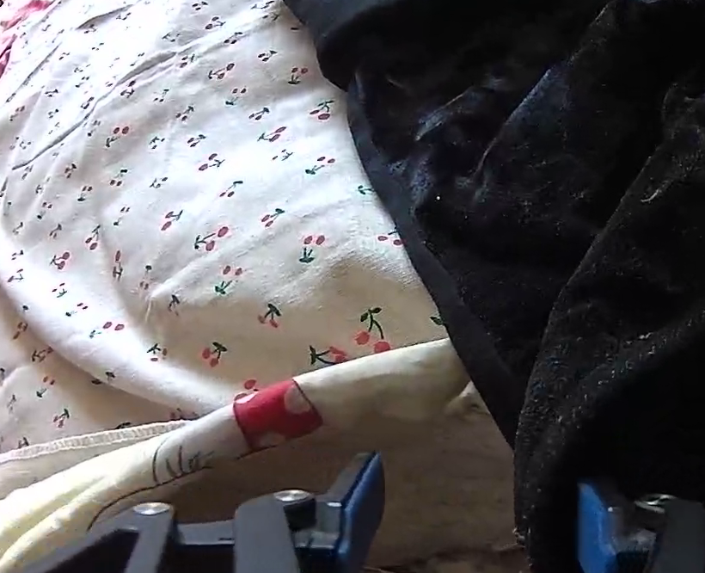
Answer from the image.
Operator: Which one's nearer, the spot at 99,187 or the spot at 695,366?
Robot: I'd say the spot at 695,366.
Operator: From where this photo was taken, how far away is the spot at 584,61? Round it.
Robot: 8in, roughly.
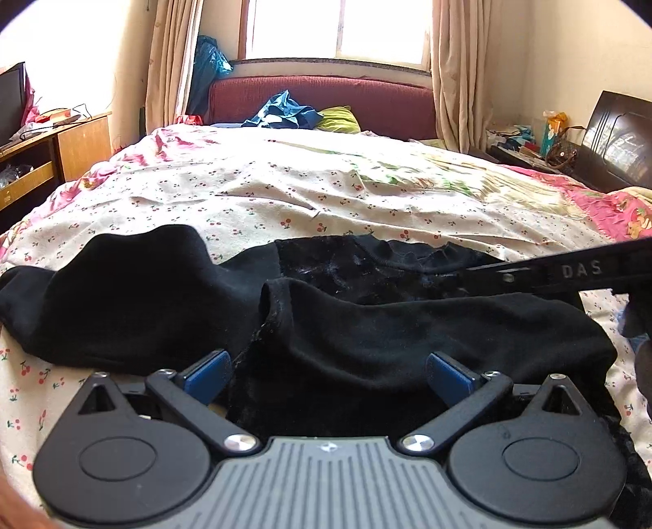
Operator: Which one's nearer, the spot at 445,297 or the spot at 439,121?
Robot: I'd say the spot at 445,297.
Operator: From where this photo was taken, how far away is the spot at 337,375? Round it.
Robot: 7in, roughly.
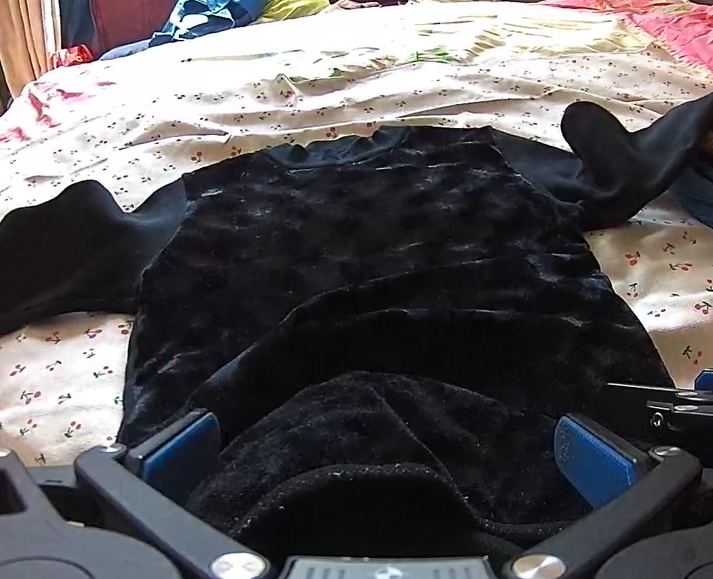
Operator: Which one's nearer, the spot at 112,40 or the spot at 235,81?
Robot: I'd say the spot at 235,81.
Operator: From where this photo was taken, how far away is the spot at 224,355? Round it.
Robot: 12in, roughly.
